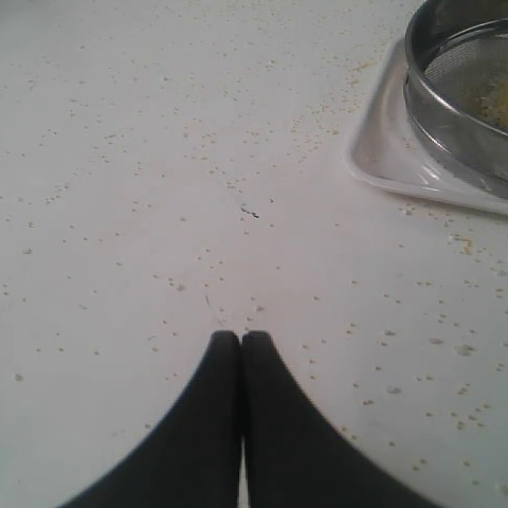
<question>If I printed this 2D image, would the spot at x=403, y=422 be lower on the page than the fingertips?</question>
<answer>Yes.</answer>
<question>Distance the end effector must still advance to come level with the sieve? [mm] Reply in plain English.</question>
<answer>The remaining forward travel before the fingers are even with the sieve is 324 mm.</answer>
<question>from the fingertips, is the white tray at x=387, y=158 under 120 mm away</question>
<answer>No.</answer>
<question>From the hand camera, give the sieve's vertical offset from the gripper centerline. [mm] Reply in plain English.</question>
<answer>The tool-frame vertical offset from the gripper line to the sieve comes out to 64 mm up.</answer>
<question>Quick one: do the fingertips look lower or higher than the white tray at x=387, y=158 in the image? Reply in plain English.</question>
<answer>In the image, the fingertips appear lower than the white tray at x=387, y=158.</answer>
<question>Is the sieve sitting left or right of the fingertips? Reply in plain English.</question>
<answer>Measured against the claw, the sieve lies right.</answer>
